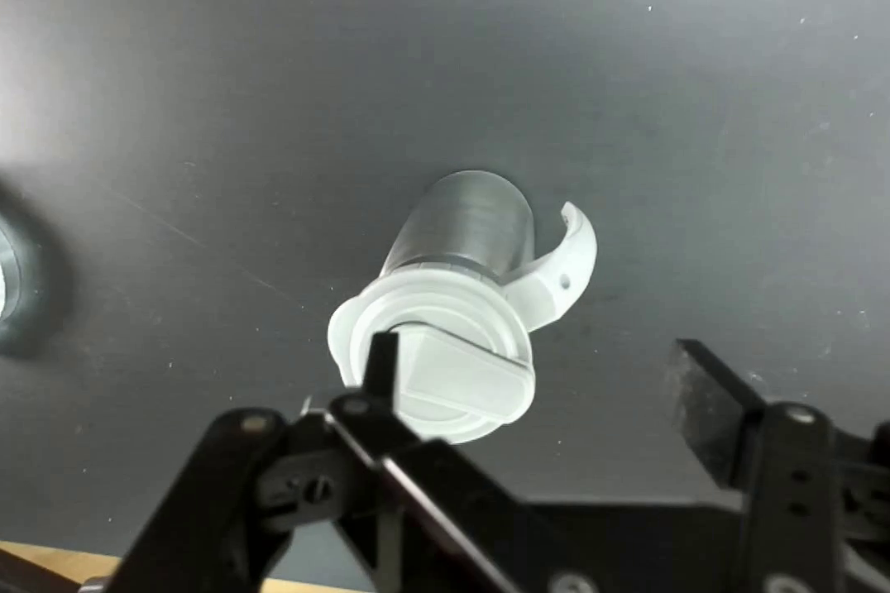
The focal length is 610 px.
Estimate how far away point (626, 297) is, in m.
0.489
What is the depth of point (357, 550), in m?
0.112
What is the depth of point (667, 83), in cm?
42.6
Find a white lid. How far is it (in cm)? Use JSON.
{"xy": [466, 375], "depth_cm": 25.4}
